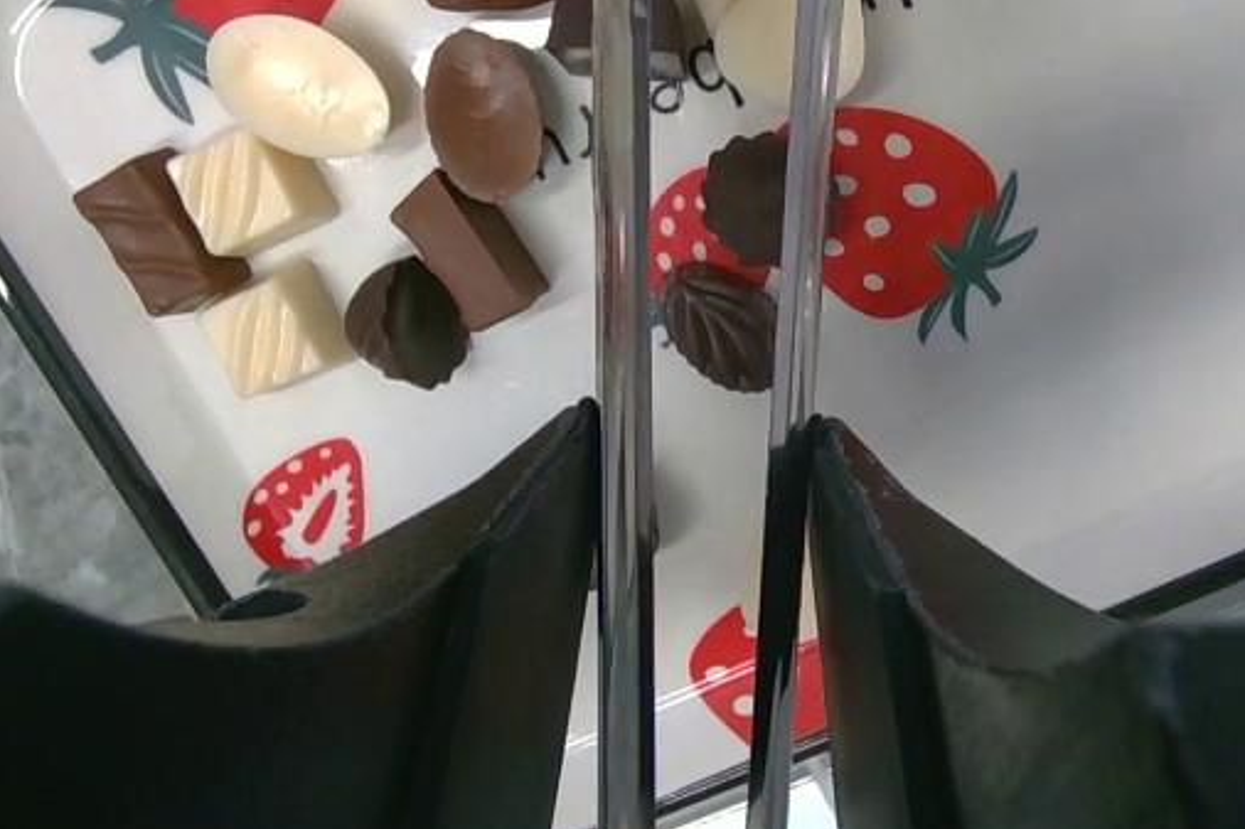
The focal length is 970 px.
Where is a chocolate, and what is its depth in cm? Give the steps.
Pixel: (136, 212)
Endpoints: (116, 167), (207, 304)
Apparent span = √((207 - 116)² + (304 - 167)²) = 164 px
True span ≈ 3.6 cm
Depth = focal length · true span / apparent span = 970 · 3.6 / 164 = 21.3 cm
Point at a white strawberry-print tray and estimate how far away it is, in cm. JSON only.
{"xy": [1184, 158], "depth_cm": 22.1}
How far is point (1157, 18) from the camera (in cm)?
21.5
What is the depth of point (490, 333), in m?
0.235
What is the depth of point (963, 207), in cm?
22.5
